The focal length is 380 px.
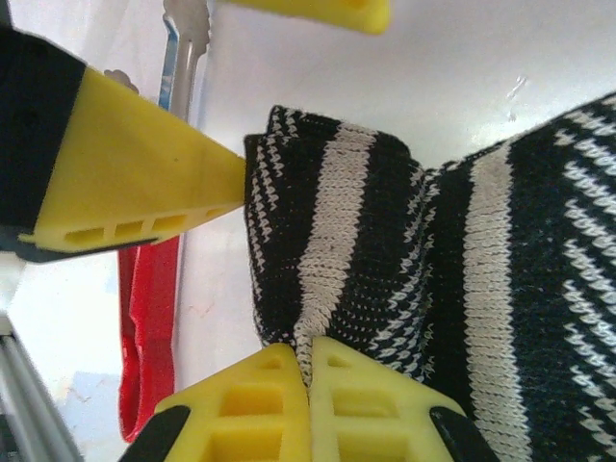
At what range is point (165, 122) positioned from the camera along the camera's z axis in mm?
120

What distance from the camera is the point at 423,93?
0.402 ft

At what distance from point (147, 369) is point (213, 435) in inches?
5.28

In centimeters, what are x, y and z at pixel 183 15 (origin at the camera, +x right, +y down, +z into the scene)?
(-8.7, -15.3, 26.6)

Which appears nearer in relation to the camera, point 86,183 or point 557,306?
point 557,306

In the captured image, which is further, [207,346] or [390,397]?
[207,346]

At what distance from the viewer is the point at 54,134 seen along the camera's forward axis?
0.103 meters

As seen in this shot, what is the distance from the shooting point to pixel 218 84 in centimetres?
22.3

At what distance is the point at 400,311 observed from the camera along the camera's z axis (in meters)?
0.082

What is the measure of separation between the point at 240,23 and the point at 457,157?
178 mm

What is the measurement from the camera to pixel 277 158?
10.0 centimetres

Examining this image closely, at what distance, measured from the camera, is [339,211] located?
0.090 meters

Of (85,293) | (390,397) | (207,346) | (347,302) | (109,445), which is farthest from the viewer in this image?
(85,293)

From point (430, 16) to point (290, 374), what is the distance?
4.97 inches

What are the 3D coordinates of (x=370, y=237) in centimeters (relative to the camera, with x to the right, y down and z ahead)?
(1.5, 0.1, 8.6)

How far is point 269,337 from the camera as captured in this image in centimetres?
9.0

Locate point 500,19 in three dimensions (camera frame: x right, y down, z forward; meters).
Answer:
(0.058, -0.063, 0.111)

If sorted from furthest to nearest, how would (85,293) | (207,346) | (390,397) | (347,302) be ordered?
(85,293) > (207,346) > (347,302) > (390,397)

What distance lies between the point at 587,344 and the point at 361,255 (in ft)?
0.155

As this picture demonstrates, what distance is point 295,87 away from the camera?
0.171 meters

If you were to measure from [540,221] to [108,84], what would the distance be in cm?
12.3

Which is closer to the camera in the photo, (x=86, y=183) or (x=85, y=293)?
(x=86, y=183)

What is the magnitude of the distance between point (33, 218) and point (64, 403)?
214mm
